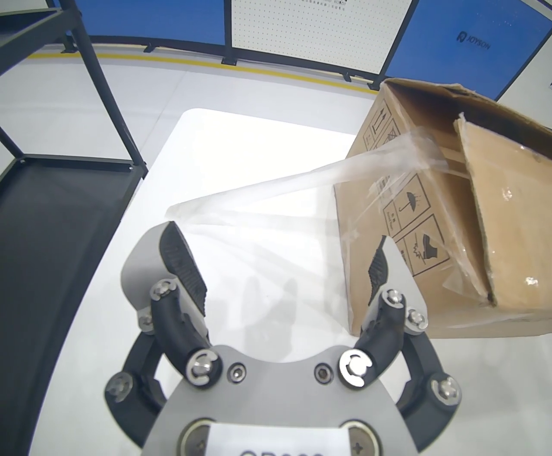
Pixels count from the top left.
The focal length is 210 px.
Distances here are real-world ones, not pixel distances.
Operator: How distant is the point at [488, 307] from the point at [346, 8]? Answer in a sentence.
Robot: I get 239.7 cm.
Operator: Depth ordering question: the point at [77, 96] in front of the point at [363, 302] relative to the camera? Return a boolean.
Robot: False
Operator: Compute the depth of the point at [488, 307] in camera coordinates. Tell me briefly.
Robot: Somewhere near 9.6 cm.
Operator: what's the real distance the point at [318, 270] to the point at [363, 302]
Answer in a sentence.
Robot: I get 7.1 cm.
